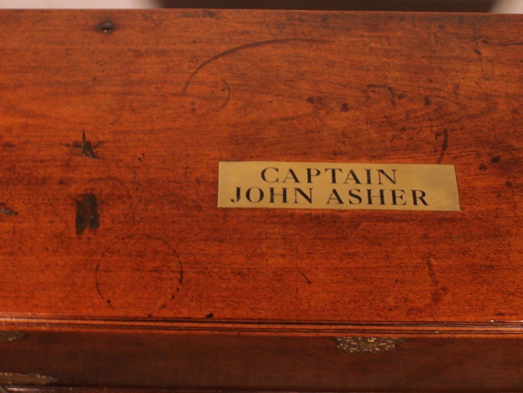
distance camera to the brass hardware at pixel (337, 186)	805 millimeters
point (312, 242) depth value	782 millimeters
point (278, 93) distance from viewpoint	857 millimeters
point (146, 163) camera distance	822 millimeters
distance from point (312, 242) to the brass hardware at pixel (337, 186)	66 millimeters
point (146, 163)–point (471, 64) distance	364 millimeters
